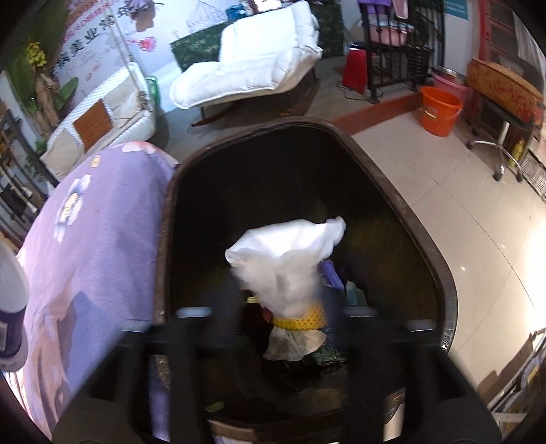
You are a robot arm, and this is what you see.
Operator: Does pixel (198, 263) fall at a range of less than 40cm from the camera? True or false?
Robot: True
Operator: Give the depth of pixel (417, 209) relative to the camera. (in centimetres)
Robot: About 76.2cm from the camera.
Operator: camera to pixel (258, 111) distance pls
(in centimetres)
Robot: Roughly 122.2cm from the viewpoint.
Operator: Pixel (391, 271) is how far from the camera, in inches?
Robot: Roughly 6.6in.
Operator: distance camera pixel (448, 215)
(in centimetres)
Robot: About 70.2cm from the camera.
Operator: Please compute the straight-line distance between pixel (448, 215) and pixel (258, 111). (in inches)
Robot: Straight line: 48.2in.
